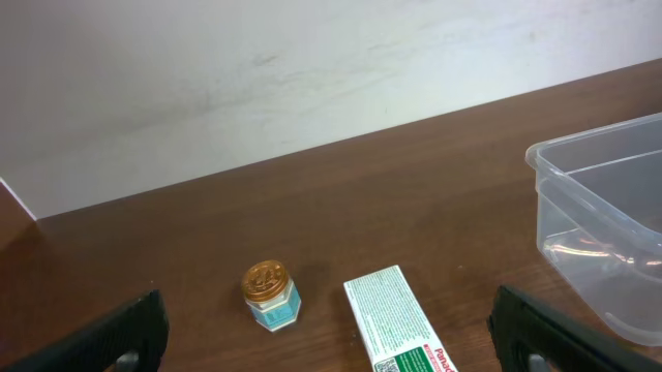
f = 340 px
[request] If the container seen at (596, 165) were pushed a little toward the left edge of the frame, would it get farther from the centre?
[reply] No
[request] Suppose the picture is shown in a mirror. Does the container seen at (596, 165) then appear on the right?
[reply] No
